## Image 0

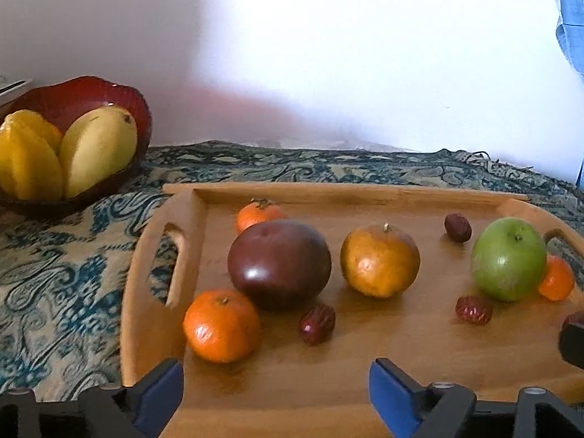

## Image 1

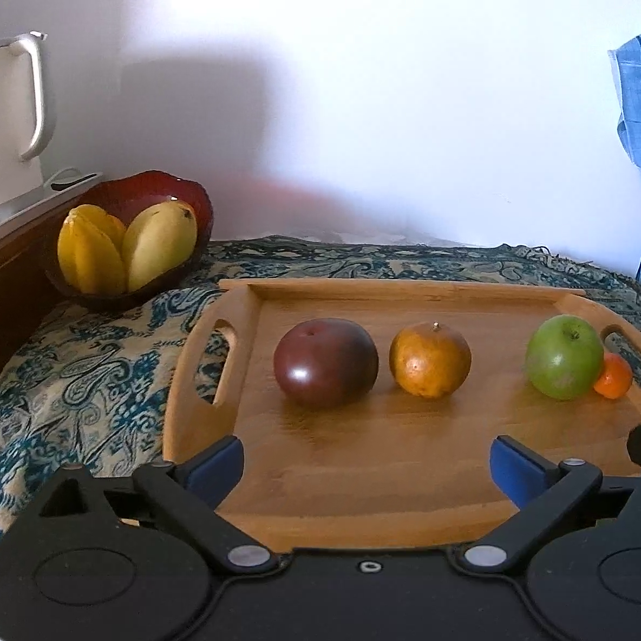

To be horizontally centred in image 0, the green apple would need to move left.
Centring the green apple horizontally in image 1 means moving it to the left.
